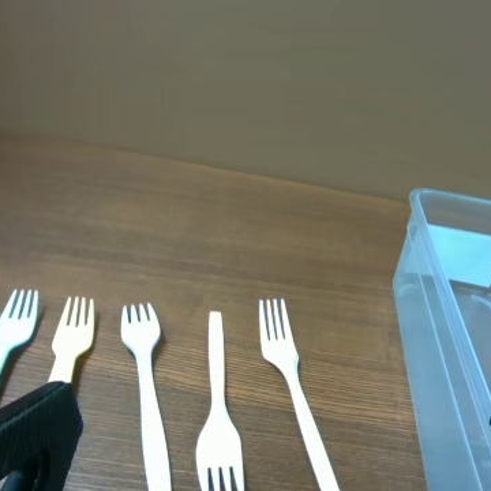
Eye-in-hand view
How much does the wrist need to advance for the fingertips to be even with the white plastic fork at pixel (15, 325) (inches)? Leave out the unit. 7.4
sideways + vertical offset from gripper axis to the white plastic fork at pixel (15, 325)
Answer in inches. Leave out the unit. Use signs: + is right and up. (-7.8, -4.7)
